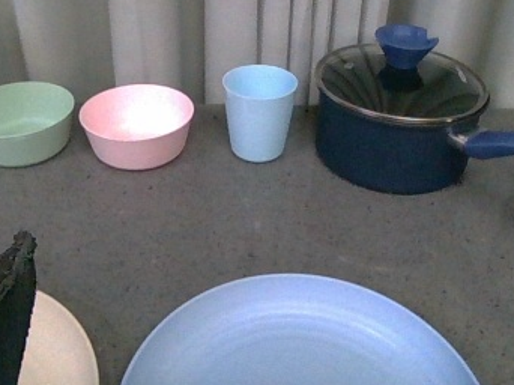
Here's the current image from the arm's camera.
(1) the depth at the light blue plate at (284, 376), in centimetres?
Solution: 39.1 centimetres
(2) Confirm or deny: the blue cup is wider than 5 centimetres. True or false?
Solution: True
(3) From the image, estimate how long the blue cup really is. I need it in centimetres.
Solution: 10.3 centimetres
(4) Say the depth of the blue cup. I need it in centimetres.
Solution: 59.7 centimetres
